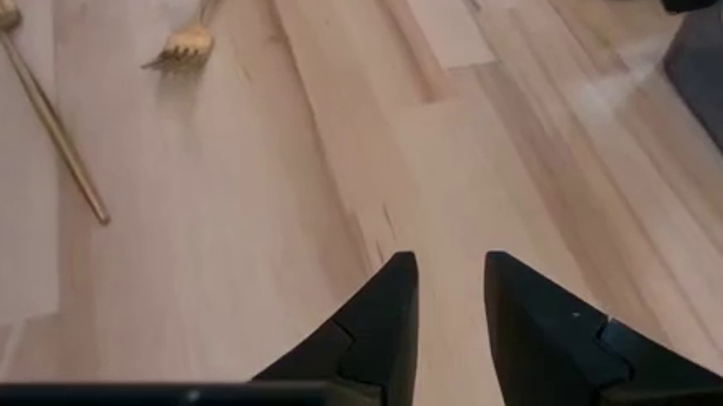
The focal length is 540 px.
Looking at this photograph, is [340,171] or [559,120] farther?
[559,120]

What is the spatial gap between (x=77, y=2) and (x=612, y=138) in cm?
35.9

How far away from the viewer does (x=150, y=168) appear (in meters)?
0.298

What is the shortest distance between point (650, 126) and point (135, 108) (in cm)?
32.3

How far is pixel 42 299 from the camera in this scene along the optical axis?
0.844 feet

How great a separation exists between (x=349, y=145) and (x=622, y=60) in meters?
0.219

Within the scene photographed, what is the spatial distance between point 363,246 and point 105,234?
127 millimetres

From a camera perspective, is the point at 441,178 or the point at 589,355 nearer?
the point at 589,355

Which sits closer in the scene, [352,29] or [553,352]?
[553,352]

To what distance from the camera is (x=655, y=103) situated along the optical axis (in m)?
0.356

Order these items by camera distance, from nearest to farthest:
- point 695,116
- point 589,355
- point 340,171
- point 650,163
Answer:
point 589,355, point 340,171, point 650,163, point 695,116

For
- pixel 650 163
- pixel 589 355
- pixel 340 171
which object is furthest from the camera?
pixel 650 163

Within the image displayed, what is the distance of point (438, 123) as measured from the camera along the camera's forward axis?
0.330 meters

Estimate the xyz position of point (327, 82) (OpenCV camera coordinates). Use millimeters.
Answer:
(-21, -77, 341)

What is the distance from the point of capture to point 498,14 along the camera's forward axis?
39.1 cm

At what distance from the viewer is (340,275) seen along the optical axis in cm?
27.3

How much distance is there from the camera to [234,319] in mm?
258

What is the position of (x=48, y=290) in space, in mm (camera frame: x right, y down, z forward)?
(-141, 40, 260)

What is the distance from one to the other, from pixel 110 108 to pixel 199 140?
0.182 feet

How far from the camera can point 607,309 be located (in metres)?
0.273

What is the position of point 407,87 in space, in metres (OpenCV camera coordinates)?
(0.030, -0.075, 0.344)

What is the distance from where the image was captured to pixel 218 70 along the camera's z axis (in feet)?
1.112

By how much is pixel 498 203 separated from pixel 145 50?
23.5 centimetres
